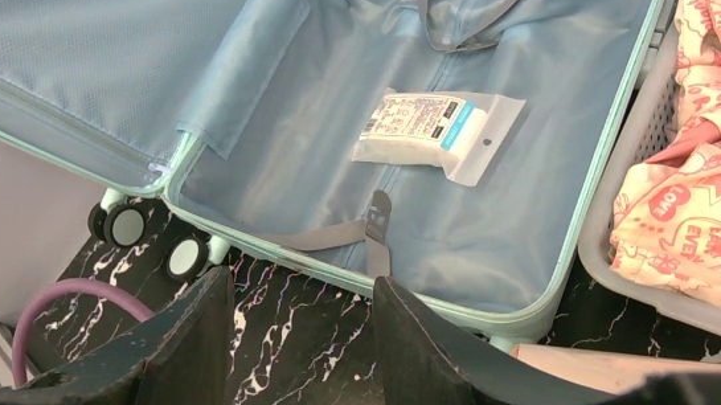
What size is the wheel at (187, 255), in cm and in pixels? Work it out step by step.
Physical size ≈ 5.3 cm
Endpoints: (187, 237), (187, 281)
Apparent size = 281 - 237 = 44 px
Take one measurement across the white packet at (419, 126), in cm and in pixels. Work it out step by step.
Physical size ≈ 14.4 cm
Endpoints: (372, 116), (499, 144)
Apparent size = √((499 - 372)² + (144 - 116)²) = 130 px
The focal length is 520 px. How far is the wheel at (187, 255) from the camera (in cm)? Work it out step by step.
Depth = focal length · physical size / apparent size = 520 · 5.3 / 44 = 62.6 cm
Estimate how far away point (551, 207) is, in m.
0.482
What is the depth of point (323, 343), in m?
0.539
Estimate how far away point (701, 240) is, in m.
0.350
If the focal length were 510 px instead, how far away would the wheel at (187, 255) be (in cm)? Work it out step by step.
Depth = focal length · physical size / apparent size = 510 · 5.3 / 44 = 61.4 cm
